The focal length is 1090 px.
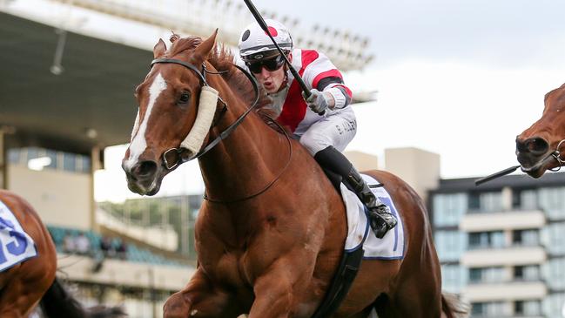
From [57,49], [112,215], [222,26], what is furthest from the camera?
[112,215]

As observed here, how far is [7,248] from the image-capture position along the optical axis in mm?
8477

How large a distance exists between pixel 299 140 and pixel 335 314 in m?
1.04

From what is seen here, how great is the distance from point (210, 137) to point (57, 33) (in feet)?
66.7

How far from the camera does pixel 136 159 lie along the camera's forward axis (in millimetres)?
4973

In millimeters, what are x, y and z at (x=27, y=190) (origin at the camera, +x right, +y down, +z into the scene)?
(-8431, 1036, 36094)

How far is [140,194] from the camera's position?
500 centimetres

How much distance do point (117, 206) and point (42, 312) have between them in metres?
60.8

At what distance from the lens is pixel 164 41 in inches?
226

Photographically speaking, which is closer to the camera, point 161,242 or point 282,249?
point 282,249

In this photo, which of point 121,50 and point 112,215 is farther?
point 112,215

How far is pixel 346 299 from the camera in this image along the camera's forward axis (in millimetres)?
6363

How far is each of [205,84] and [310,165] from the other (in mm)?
1005

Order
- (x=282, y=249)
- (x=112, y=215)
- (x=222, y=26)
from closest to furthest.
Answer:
1. (x=282, y=249)
2. (x=222, y=26)
3. (x=112, y=215)

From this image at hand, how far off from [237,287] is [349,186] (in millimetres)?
1019

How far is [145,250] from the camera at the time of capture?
39.7 metres

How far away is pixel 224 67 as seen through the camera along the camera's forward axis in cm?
589

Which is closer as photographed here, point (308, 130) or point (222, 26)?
point (308, 130)

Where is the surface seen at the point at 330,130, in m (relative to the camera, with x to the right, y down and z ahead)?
(0.28, -0.17, 6.41)

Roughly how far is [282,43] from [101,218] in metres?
37.6

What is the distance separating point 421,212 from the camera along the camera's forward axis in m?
7.25

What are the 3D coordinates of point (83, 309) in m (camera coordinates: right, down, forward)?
(-1.68, 1.27, 9.19)

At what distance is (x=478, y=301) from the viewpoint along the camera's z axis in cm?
2873
